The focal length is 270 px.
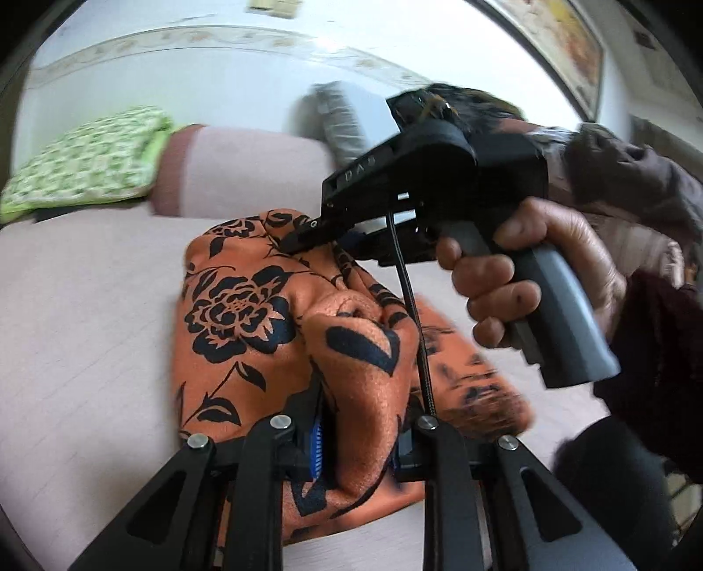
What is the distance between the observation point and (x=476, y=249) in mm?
127

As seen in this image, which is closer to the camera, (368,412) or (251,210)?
(368,412)

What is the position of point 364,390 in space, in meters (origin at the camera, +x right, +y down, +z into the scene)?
(0.004, 0.026, 0.075)

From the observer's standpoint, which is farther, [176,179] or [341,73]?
[341,73]

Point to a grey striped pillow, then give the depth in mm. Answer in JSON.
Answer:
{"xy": [338, 123], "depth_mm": 584}

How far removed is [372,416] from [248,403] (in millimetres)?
67

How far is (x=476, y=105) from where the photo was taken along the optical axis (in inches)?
24.41

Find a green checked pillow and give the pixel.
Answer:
(88, 167)

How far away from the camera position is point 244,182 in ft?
1.798

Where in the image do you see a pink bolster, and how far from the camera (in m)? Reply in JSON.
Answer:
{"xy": [237, 171], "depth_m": 0.539}

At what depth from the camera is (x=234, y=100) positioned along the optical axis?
0.624 meters

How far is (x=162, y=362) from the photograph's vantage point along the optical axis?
0.195m

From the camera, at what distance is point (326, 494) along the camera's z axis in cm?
7.8

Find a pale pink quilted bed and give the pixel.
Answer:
(79, 316)

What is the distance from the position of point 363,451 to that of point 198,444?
0.167 ft

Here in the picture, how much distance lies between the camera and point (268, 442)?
2.63 inches

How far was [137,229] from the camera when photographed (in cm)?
35.7

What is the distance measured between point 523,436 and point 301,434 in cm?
29.1

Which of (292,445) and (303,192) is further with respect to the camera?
(303,192)

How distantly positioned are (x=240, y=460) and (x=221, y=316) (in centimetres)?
9.7

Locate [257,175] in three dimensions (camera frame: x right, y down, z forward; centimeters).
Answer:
(-21.9, -29.2, 56.1)
